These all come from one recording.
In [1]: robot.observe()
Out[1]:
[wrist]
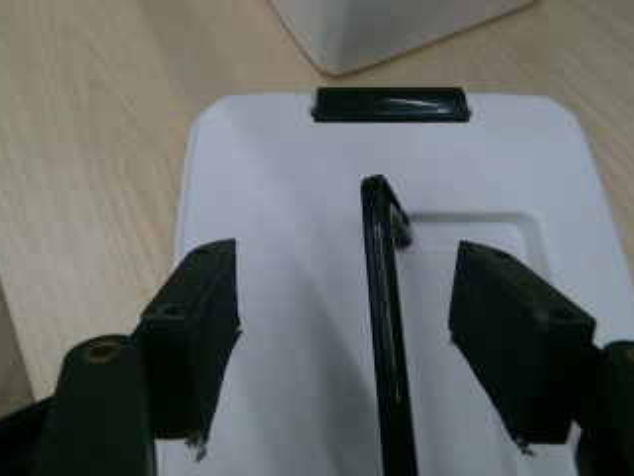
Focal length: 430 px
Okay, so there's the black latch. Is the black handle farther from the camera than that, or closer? closer
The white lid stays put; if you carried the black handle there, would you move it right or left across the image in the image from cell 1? left
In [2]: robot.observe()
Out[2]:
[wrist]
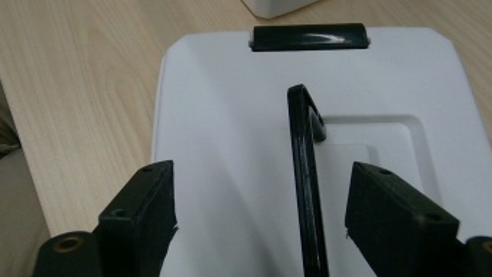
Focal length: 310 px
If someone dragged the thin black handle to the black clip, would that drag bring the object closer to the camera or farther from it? farther
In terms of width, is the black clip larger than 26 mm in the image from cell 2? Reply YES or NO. NO
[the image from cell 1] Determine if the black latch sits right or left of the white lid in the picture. right
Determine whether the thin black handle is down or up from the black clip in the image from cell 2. down
